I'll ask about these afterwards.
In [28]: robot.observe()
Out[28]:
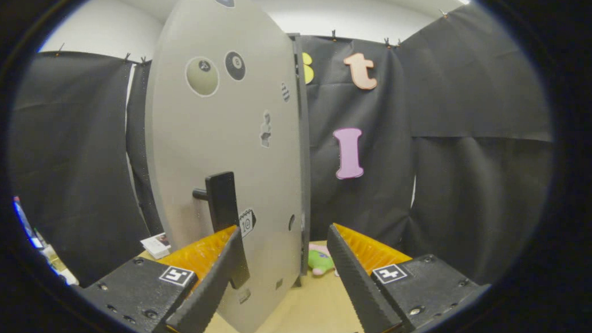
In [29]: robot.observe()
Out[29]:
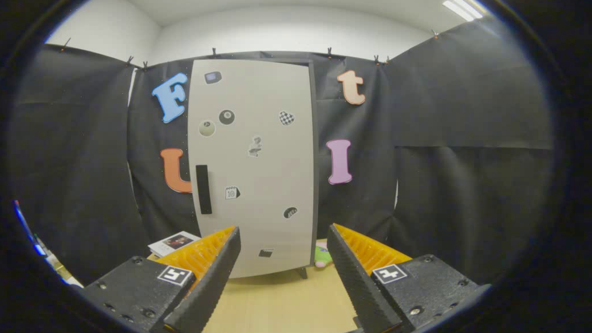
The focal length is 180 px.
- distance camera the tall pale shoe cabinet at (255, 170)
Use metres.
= 0.507
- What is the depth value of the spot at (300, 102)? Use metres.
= 0.535
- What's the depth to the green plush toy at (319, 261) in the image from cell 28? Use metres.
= 0.641
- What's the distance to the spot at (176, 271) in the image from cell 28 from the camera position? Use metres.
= 0.065
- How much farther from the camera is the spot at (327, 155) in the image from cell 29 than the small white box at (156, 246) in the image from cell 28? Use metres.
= 0.584
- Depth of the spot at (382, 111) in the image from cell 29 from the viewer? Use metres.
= 1.128
